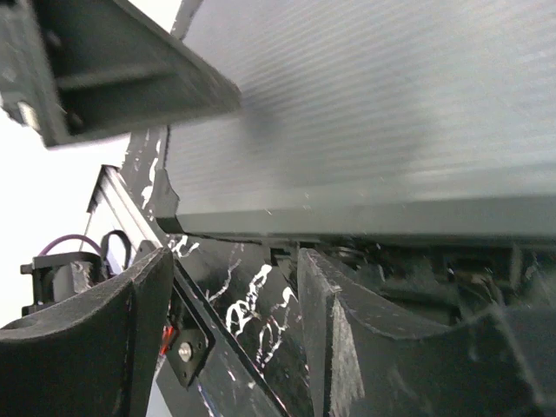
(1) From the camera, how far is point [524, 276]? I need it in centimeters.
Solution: 20.6 cm
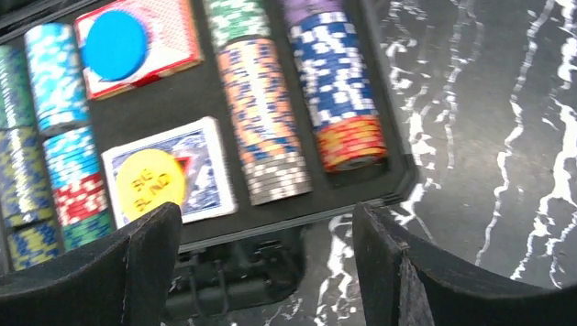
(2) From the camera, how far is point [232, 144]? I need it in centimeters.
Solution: 24.1 cm
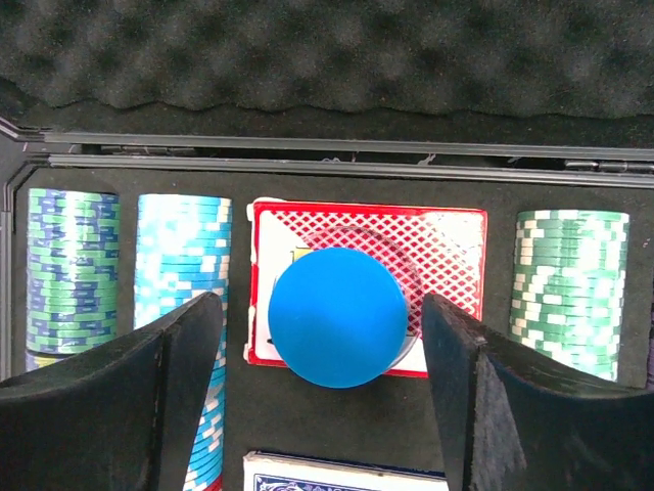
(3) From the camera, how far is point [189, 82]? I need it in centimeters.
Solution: 18.2 cm
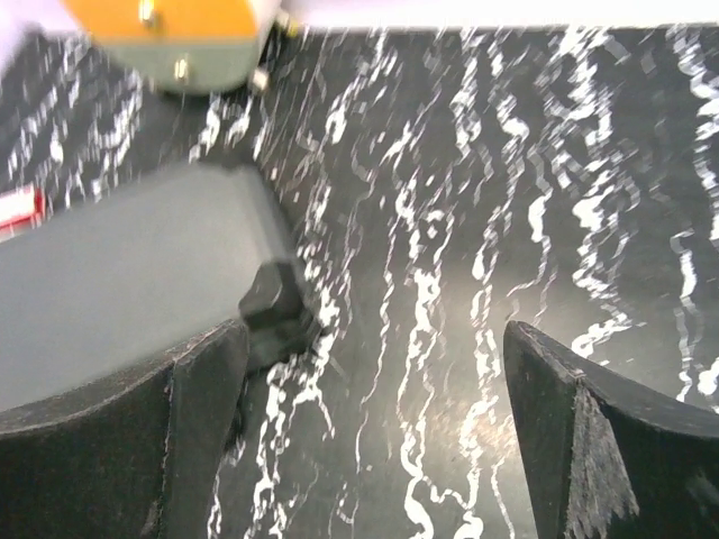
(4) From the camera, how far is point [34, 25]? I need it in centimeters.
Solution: 83.8 cm
